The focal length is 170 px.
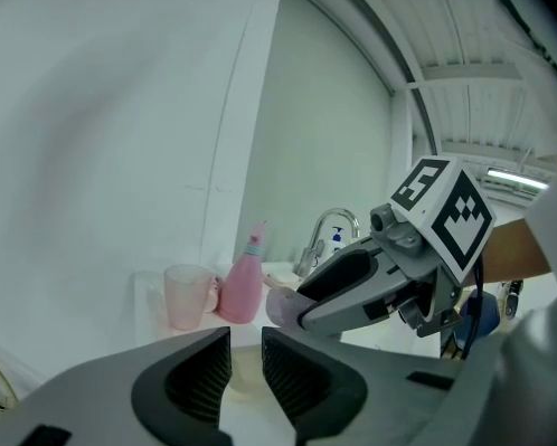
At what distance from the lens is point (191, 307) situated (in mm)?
212

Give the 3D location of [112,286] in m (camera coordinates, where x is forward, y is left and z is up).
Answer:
(0.256, 0.376, -0.138)

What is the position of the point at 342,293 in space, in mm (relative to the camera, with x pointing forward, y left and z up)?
(139, -58, -60)

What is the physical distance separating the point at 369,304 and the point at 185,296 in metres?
0.23

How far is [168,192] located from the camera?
0.33 metres

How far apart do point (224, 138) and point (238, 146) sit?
0.147ft

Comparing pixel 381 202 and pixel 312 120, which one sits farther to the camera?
pixel 381 202

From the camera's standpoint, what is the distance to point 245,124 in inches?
16.82

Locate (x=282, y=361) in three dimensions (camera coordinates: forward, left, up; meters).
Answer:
(0.076, -0.005, -0.076)

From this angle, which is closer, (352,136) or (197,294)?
(197,294)

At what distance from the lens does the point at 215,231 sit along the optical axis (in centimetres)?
41.1

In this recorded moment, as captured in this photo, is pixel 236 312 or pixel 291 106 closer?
pixel 236 312

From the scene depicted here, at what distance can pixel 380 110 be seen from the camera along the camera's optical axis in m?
1.40

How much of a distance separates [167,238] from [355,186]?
118.6cm

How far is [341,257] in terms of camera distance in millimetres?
188

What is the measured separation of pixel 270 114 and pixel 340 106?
1.933ft

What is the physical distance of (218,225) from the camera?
41.5 cm

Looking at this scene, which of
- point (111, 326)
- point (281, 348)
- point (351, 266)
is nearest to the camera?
point (281, 348)

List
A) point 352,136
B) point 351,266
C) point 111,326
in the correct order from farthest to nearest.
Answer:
1. point 352,136
2. point 111,326
3. point 351,266

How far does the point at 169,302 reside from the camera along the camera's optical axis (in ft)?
0.65

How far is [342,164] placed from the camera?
103.5cm

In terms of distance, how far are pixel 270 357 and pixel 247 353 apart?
0.15m

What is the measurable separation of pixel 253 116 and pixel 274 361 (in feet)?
1.72
